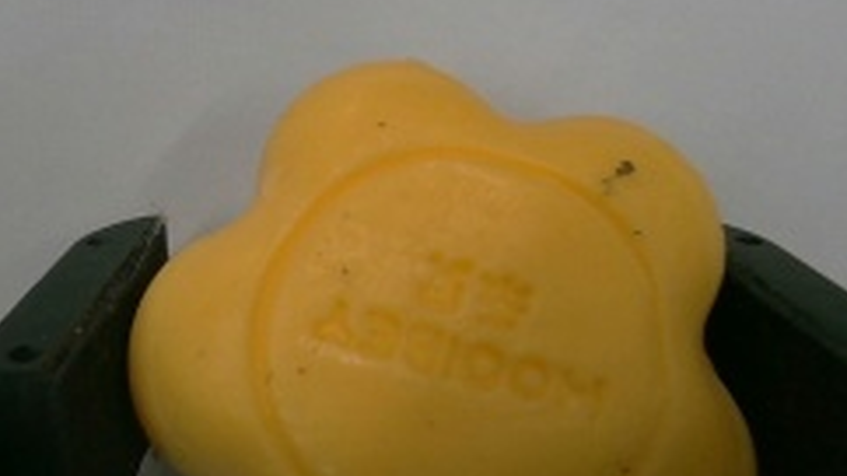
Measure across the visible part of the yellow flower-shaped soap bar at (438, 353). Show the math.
Real size: about 5.1 cm
Endpoints: (140, 397), (704, 314)
Apparent size = sqrt((704 - 140)^2 + (397 - 314)^2) = 570 px
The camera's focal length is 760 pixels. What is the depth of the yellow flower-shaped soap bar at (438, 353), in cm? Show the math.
Depth = focal length * real size / apparent size = 760 * 5.1 / 570 = 6.8 cm
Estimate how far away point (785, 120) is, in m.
0.115
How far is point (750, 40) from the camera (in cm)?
11.8
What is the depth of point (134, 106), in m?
0.115
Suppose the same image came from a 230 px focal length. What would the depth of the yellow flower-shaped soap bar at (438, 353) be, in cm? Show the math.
Depth = focal length * real size / apparent size = 230 * 5.1 / 570 = 2.1 cm
